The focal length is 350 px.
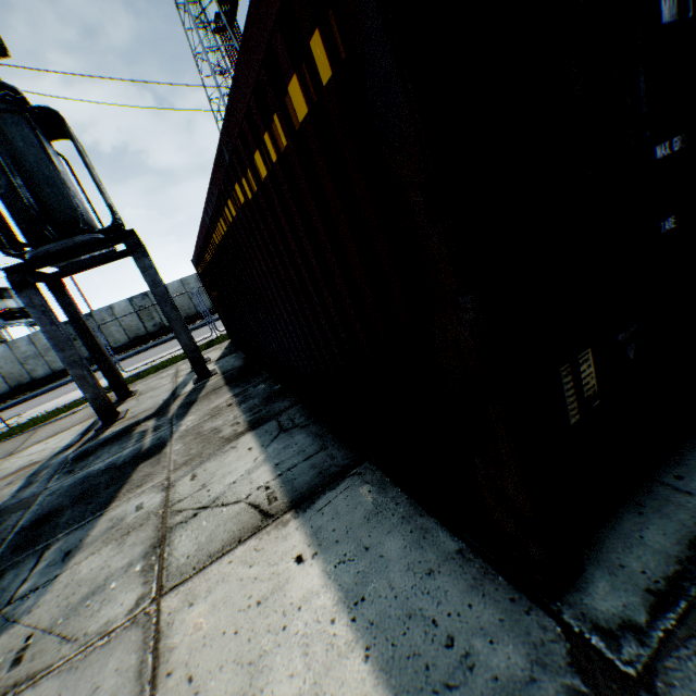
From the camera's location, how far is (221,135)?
2.90m

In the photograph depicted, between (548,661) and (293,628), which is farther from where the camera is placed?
(293,628)

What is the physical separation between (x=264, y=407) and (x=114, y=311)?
24.5 m

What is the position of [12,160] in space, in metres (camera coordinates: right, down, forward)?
(-6.13, -3.43, 6.36)

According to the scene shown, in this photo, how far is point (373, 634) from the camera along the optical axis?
1792mm

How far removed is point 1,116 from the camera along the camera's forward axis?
20.5ft

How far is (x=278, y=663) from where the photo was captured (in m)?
1.83

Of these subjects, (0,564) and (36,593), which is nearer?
(36,593)

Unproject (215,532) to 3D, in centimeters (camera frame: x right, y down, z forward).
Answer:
(-114, 159, 300)

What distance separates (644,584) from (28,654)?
3914 mm

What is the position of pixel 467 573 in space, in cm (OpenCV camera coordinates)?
(65, 124, 191)

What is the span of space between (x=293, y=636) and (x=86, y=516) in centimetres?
358

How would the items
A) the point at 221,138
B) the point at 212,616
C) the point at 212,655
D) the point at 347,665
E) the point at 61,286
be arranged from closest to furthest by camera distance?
the point at 347,665, the point at 212,655, the point at 212,616, the point at 221,138, the point at 61,286

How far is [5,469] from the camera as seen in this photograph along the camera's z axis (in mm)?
7398

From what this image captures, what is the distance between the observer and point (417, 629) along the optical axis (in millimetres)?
1743

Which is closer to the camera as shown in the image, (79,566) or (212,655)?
(212,655)

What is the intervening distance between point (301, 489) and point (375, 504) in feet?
2.60

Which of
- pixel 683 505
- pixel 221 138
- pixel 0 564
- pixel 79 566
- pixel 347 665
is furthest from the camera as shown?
pixel 0 564

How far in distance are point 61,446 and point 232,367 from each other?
12.6ft

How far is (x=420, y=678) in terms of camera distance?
5.11 ft

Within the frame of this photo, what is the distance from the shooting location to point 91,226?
24.9 feet

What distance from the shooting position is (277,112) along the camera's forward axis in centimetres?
190

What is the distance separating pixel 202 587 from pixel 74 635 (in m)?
1.00
